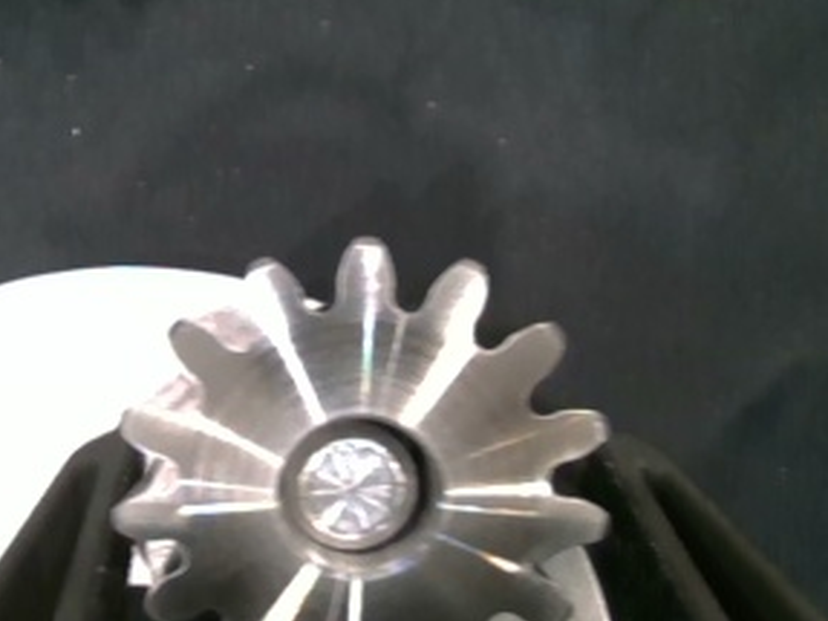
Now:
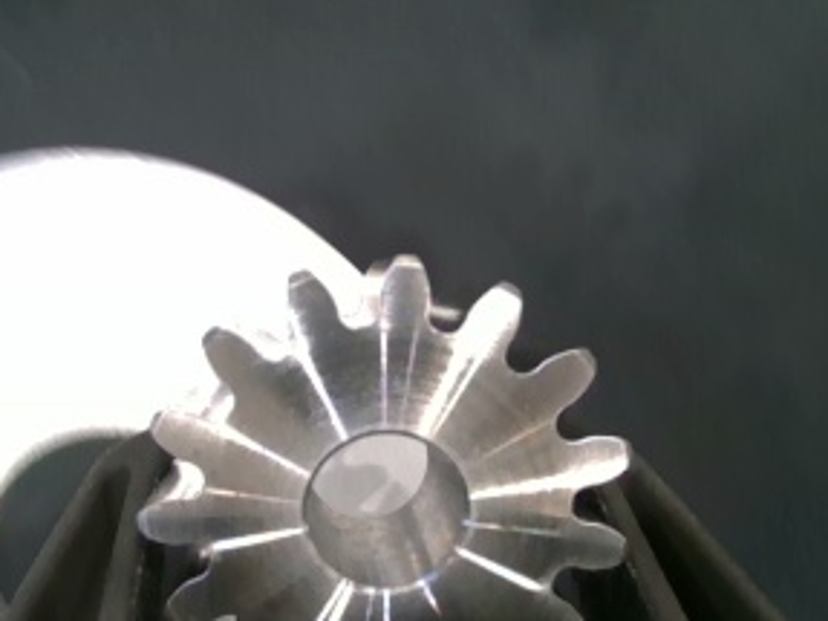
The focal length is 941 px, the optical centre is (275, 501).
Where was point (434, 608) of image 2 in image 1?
moved
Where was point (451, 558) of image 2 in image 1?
moved
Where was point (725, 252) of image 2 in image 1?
out of view
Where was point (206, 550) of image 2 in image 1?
moved
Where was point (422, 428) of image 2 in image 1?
moved
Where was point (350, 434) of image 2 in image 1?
moved
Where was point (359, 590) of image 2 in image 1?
moved
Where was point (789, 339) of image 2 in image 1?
out of view
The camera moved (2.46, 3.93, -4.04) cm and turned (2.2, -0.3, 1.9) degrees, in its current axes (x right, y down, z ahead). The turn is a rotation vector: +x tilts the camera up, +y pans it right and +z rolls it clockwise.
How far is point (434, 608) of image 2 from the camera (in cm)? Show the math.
In image 1: it moved, so can't triangulate
Depth ≈ 9.4 cm
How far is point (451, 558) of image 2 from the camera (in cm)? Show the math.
In image 1: it moved, so can't triangulate
Depth ≈ 9.3 cm
